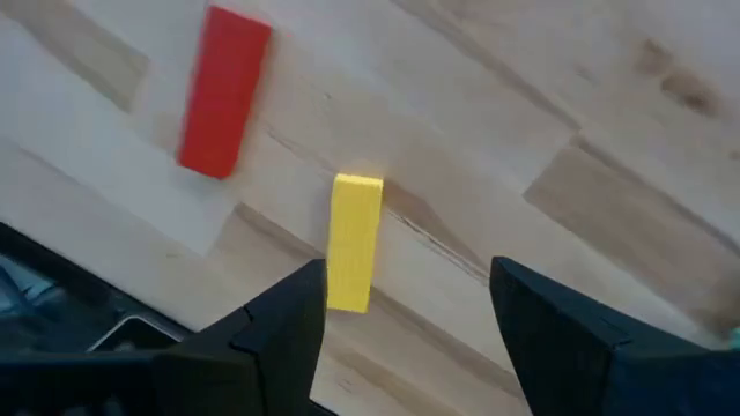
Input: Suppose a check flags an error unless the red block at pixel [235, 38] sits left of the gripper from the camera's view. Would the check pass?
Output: yes
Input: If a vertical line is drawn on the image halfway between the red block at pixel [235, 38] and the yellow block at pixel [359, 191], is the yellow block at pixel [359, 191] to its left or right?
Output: right
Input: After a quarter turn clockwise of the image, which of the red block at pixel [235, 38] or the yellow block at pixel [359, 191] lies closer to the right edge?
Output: the red block
